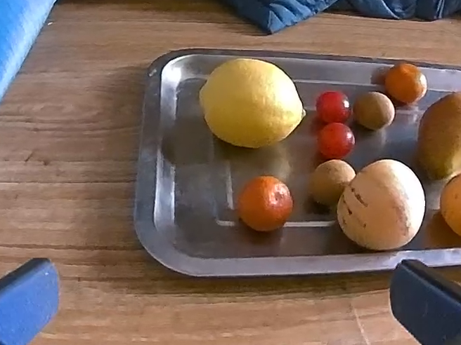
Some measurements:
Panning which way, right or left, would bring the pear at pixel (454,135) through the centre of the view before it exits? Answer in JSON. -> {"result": "right"}
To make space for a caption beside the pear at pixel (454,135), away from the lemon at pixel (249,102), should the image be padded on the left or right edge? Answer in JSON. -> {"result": "right"}
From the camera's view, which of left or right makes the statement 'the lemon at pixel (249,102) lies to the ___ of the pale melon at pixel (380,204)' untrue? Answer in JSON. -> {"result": "right"}
